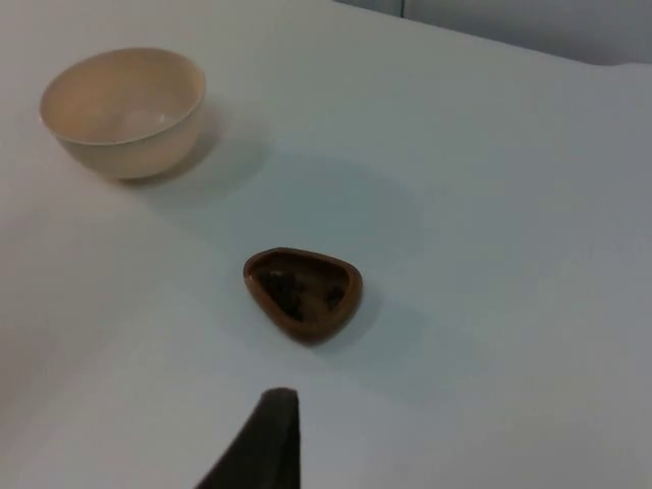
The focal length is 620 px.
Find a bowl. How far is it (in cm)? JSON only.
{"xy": [123, 109], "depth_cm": 61.7}
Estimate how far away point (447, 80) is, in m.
0.67
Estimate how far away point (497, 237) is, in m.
0.52
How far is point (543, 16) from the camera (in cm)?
70.3
